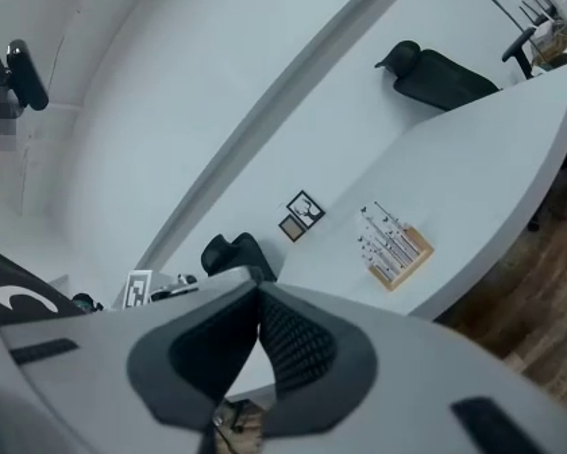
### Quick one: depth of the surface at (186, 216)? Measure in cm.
Depth: 138.2 cm.

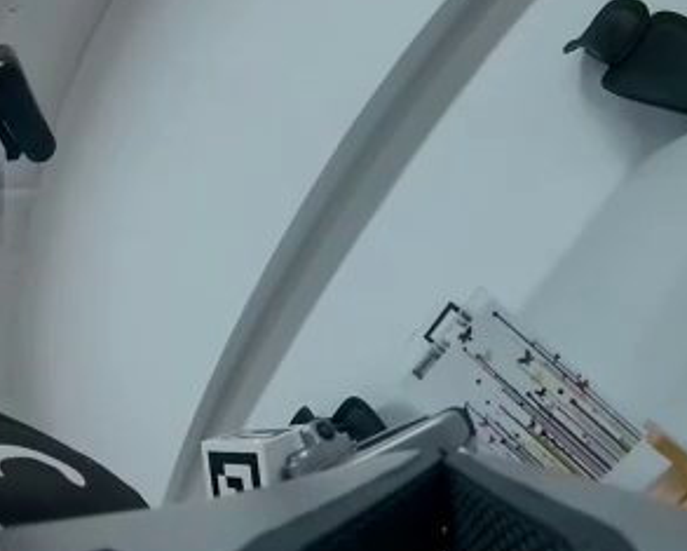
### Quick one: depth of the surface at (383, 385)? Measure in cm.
Depth: 114.7 cm.

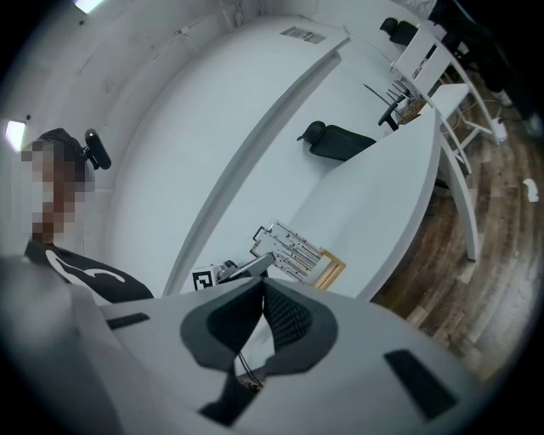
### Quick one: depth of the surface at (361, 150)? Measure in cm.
Depth: 74.6 cm.

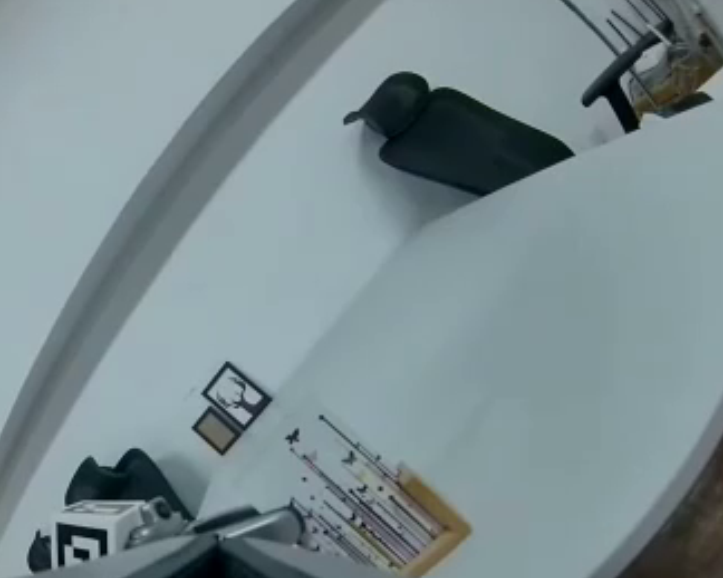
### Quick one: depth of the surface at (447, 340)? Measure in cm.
Depth: 47.3 cm.

